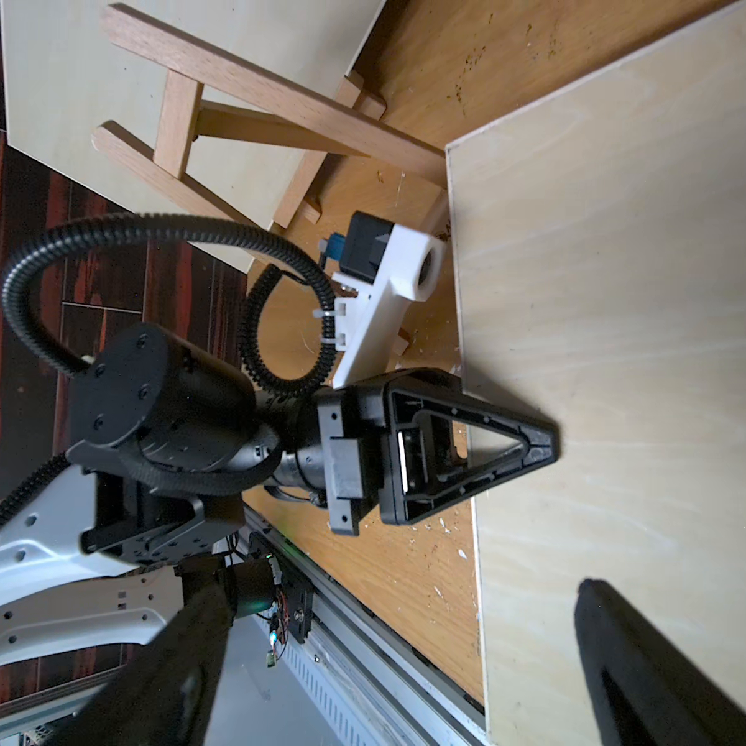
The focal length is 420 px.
Horizontally, the pale board at x=719, y=219 is offset from the gripper to the right.
The pale board at x=719, y=219 is at a depth of 15.3 cm.
